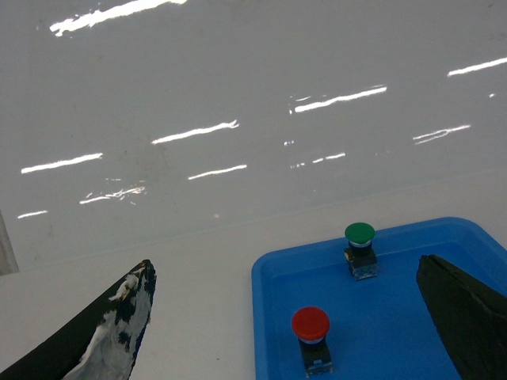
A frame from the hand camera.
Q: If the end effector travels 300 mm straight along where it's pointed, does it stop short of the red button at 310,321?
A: Nope
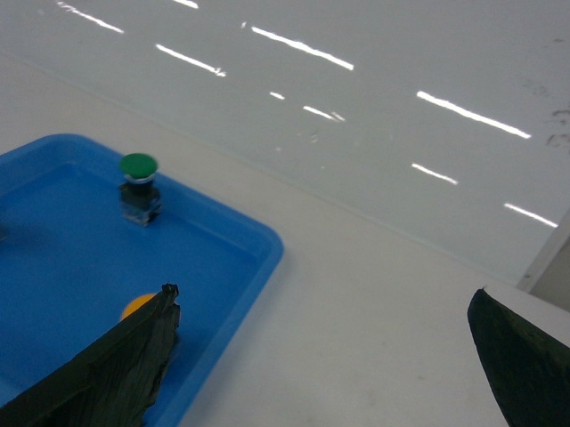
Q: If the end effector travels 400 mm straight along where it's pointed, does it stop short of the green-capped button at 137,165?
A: Nope
